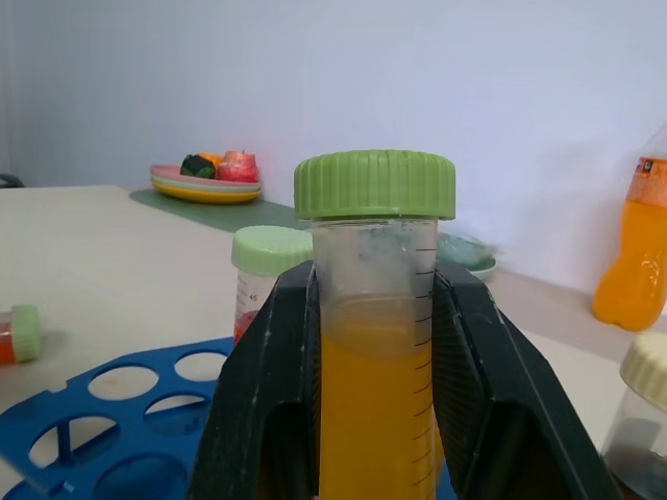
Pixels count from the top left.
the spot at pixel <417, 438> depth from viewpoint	3 inches
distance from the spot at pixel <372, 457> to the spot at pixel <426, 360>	1 inch
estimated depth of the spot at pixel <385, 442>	3 inches
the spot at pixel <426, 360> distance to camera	3 inches
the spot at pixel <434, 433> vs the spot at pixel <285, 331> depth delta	1 inch
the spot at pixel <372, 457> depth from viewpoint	3 inches
